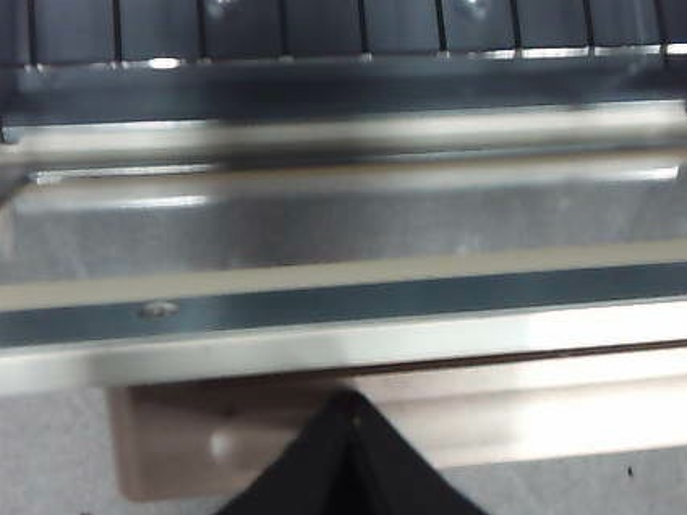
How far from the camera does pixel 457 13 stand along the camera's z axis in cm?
26.8

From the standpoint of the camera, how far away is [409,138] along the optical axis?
0.851 feet

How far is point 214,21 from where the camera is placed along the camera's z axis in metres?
0.261

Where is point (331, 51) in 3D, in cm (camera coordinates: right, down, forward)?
(-0.4, -7.3, 26.2)

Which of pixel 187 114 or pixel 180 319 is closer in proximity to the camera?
pixel 180 319

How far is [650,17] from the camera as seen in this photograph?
0.272m

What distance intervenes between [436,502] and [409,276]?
6.6 cm

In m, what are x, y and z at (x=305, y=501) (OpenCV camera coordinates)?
(-0.005, 0.031, 0.092)

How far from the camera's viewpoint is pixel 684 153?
25.0cm

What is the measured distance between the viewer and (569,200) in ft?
0.679

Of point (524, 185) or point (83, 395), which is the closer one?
point (524, 185)

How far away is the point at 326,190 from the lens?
224 millimetres

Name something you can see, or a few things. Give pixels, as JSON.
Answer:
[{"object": "handle", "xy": [516, 413]}]

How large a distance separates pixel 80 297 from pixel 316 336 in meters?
0.050

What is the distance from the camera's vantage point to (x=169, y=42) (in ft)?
0.849

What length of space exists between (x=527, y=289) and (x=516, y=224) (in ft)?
0.159

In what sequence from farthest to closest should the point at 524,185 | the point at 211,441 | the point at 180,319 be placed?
1. the point at 524,185
2. the point at 211,441
3. the point at 180,319

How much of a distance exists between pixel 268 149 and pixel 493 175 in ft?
0.257
